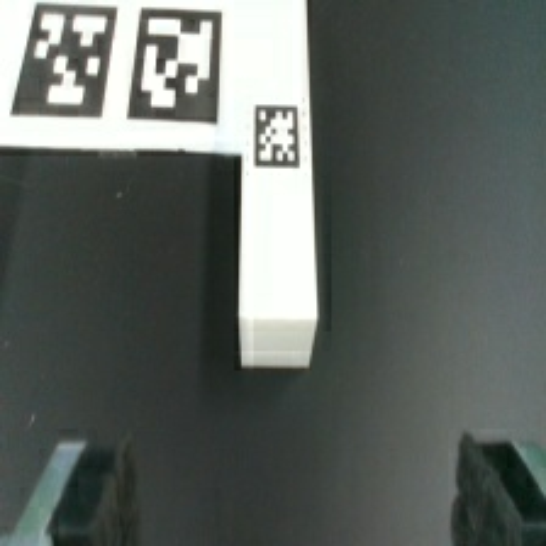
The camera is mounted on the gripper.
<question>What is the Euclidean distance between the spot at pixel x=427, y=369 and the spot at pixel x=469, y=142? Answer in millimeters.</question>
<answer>84 mm.</answer>
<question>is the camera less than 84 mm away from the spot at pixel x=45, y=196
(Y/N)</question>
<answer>N.</answer>
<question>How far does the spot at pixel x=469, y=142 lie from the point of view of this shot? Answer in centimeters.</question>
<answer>21.3 cm.</answer>
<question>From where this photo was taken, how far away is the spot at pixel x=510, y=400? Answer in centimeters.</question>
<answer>17.4 cm.</answer>
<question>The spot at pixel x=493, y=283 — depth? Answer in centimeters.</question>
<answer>19.0 cm.</answer>
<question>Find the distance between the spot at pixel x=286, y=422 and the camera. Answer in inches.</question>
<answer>6.5 in.</answer>
